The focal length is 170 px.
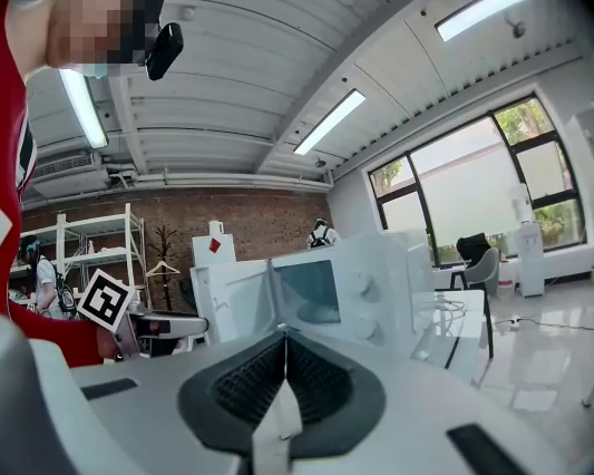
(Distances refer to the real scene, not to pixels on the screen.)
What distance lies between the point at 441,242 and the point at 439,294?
2643 millimetres

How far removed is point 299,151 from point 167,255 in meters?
2.443

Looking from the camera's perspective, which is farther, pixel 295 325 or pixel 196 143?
pixel 196 143

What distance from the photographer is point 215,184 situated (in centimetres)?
250.7

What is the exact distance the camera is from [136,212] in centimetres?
193.3

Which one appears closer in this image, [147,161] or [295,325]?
[295,325]

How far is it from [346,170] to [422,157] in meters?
1.516

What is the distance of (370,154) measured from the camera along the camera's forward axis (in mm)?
2951

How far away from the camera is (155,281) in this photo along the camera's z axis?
1.885 m

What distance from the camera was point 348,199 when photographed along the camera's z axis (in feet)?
11.738

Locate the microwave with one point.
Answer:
(340, 289)

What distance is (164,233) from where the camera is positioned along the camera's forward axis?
5.937ft

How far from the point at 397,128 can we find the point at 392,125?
0.390 ft

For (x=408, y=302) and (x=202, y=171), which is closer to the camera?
(x=408, y=302)

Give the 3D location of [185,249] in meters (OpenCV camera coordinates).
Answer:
(-1.685, 0.158, 2.247)

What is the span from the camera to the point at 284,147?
265.5 centimetres

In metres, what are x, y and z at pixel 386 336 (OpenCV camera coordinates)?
(0.140, 0.149, 0.220)

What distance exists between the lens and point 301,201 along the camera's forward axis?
142.40 inches
